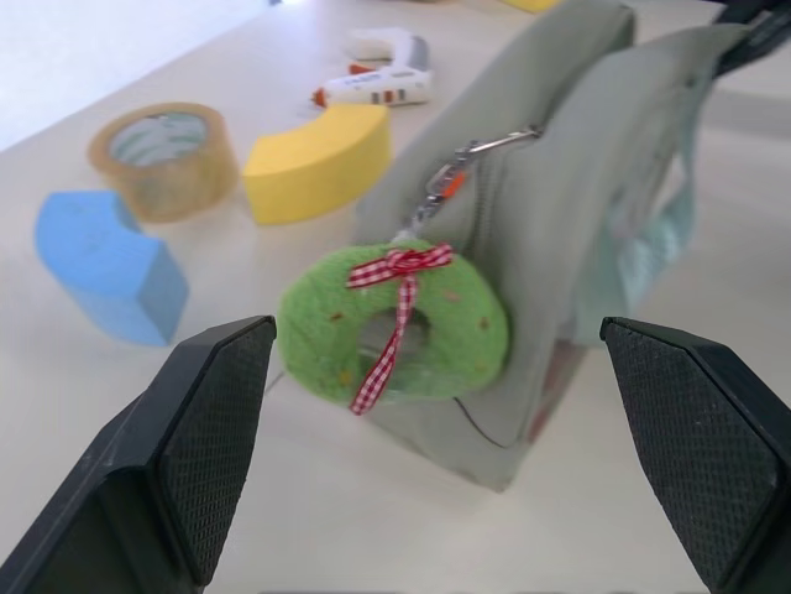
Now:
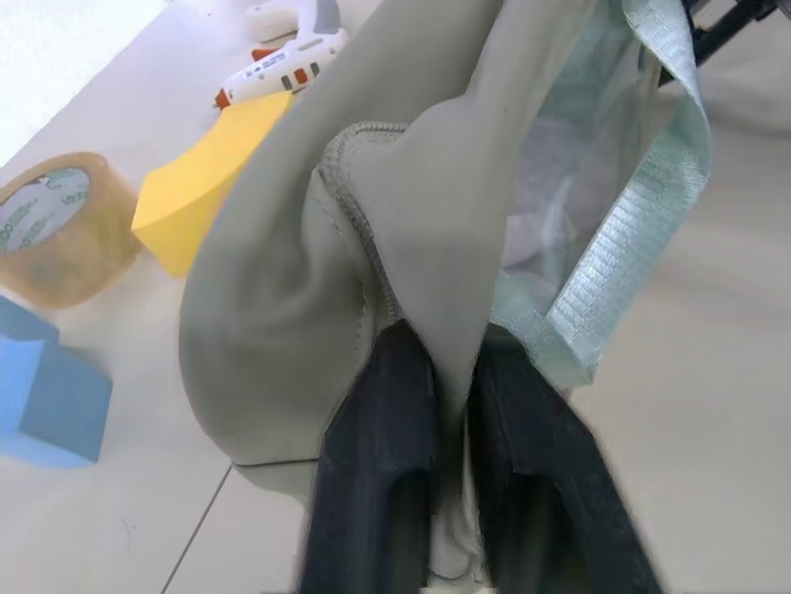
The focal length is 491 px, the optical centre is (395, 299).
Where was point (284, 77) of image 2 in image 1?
[375, 93]
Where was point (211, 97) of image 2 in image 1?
[310, 92]
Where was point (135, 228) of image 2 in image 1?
[244, 175]
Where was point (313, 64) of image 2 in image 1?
[400, 90]
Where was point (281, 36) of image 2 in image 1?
[374, 59]
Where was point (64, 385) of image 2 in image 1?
[163, 279]
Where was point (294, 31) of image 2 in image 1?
[387, 59]
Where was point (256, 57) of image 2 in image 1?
[353, 71]
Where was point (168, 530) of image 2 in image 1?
hidden
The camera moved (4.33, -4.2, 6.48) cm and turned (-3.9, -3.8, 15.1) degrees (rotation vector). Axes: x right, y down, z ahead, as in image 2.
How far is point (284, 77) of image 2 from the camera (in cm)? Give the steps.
Same point in image 1: (375, 93)
Lens distortion: small
Without the rotation = (375, 93) rotated by (3.9, 3.8, -15.1) degrees = (348, 62)
Disparity in x = 348 - 284 = 64 px
Pixels from centre = 348 - 395 = -47 px
Depth = (focal length * move right - pixels from centre * move ahead) / disparity = (491 * 4.33 - (-47) * 6.48) / 64 = (2126.03 - (-304.56)) / 64 = 2430.59 / 64 = 38.0 cm
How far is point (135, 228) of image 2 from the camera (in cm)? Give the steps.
Same point in image 1: (244, 175)
Lens distortion: small
Without the rotation = (244, 175) rotated by (3.9, 3.8, -15.1) degrees = (245, 182)
Disparity in x = 245 - 135 = 110 px
Pixels from centre = 245 - 395 = -150 px
Depth = (focal length * move right - pixels from centre * move ahead) / disparity = (491 * 4.33 - (-150) * 6.48) / 110 = (2126.03 - (-972)) / 110 = 3098.03 / 110 = 28.2 cm
